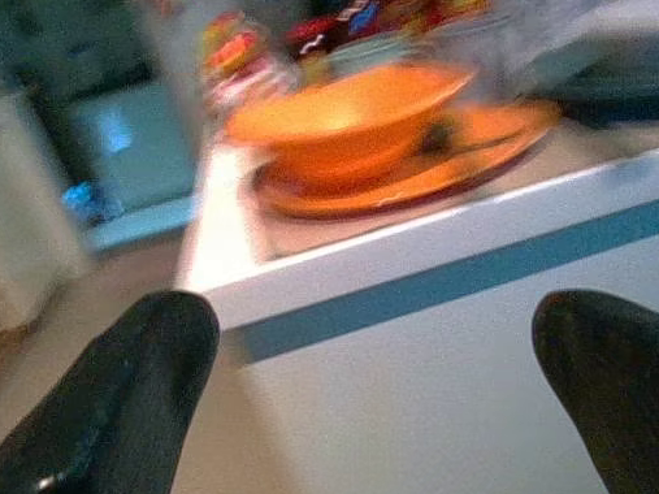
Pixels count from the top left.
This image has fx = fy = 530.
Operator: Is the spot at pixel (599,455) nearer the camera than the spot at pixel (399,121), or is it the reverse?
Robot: The spot at pixel (599,455).
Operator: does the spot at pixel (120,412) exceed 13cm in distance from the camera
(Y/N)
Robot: N.
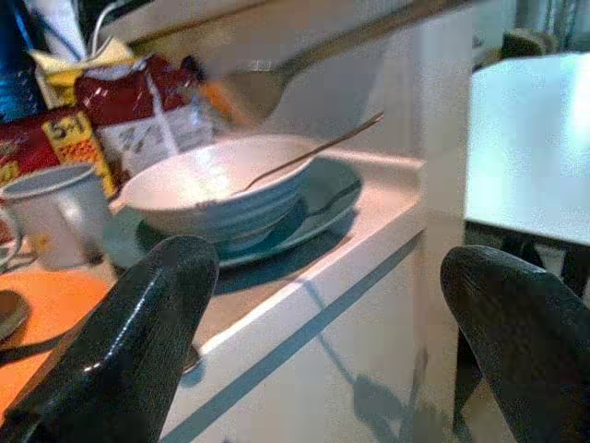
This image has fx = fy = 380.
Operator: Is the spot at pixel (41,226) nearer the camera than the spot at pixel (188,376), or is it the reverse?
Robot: The spot at pixel (188,376).
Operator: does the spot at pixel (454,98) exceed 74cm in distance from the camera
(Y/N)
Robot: N.
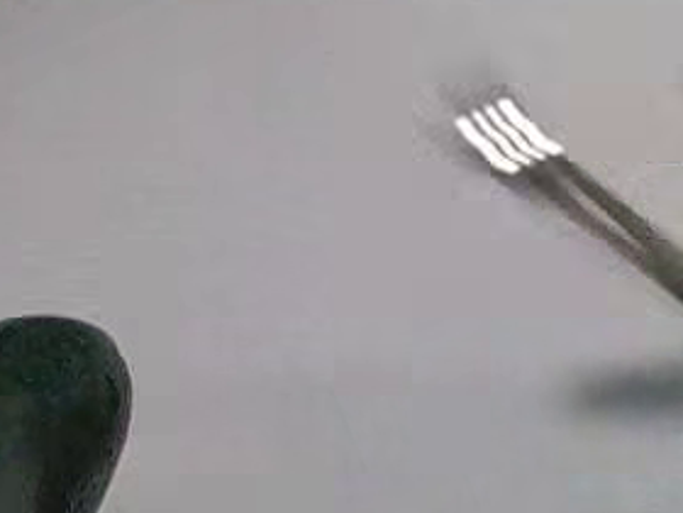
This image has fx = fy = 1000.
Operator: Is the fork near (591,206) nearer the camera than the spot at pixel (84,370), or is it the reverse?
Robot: The spot at pixel (84,370).
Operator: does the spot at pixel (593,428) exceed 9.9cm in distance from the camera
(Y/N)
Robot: Y.
